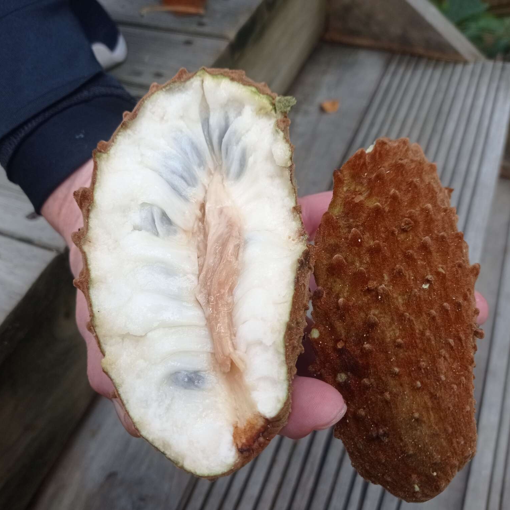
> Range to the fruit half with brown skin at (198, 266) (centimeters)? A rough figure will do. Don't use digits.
Twenty-eight centimetres
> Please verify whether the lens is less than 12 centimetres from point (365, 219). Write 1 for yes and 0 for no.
0
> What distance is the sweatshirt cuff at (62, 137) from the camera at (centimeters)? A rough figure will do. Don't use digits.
Thirty-five centimetres
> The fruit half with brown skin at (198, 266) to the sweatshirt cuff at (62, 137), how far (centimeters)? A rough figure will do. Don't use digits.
Twelve centimetres
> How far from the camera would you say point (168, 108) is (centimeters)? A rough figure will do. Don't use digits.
Twenty-eight centimetres
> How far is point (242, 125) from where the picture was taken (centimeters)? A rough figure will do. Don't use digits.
Twenty-seven centimetres
